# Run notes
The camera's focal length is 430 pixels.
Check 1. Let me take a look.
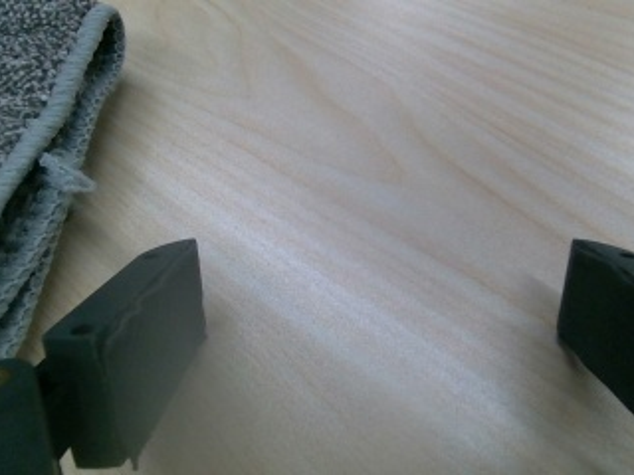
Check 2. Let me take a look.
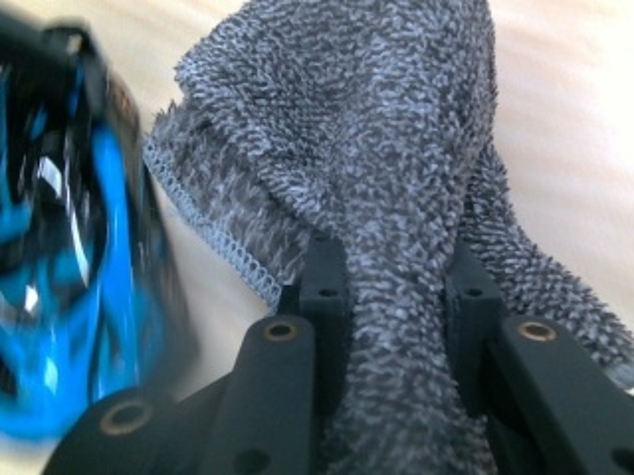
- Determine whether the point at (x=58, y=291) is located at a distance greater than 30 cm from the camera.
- no
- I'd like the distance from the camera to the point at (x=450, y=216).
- approx. 8.1 cm
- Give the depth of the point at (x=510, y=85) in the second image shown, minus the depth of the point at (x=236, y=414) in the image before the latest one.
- 7.1 cm
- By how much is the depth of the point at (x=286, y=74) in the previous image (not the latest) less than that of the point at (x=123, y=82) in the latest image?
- 5.7 cm
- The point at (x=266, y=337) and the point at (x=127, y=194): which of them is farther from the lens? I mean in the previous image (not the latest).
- the point at (x=127, y=194)
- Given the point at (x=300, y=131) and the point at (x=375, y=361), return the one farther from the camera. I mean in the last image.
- the point at (x=300, y=131)
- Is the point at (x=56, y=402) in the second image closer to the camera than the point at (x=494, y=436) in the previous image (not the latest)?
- no
